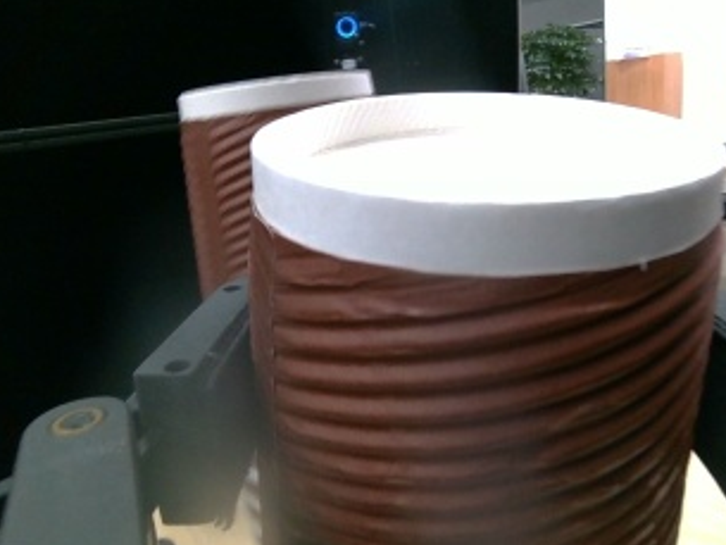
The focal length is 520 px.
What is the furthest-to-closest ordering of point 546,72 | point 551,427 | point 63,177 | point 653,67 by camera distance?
1. point 546,72
2. point 653,67
3. point 63,177
4. point 551,427

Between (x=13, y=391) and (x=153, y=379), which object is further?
(x=13, y=391)

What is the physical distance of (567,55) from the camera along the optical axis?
13.378ft

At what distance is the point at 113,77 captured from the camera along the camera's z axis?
1.184 metres

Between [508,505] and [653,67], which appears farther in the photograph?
[653,67]

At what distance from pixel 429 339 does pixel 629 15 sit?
4645 millimetres

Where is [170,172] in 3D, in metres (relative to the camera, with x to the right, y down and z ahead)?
(-0.455, -0.238, 1.279)

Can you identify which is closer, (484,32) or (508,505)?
(508,505)

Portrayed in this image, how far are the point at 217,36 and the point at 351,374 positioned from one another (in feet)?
4.630

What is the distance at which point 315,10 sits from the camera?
56.28 inches

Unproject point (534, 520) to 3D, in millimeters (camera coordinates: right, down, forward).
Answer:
(21, 31, 62)

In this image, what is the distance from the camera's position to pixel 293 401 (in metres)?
0.068

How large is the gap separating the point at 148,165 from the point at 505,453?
52.04 inches

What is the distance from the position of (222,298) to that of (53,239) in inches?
49.39

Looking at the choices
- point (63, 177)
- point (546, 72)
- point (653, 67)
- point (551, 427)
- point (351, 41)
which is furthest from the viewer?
point (546, 72)

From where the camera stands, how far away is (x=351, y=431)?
0.207 ft

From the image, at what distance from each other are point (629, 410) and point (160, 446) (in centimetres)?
6.1

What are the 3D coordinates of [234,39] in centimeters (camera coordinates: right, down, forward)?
(-31.7, -58.4, 132.3)

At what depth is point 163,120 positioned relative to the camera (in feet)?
4.100

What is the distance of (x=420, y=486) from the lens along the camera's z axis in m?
0.061

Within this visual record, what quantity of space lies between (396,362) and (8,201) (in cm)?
128.3

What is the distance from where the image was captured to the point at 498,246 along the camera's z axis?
5.3cm

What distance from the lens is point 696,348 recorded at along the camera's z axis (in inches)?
2.49
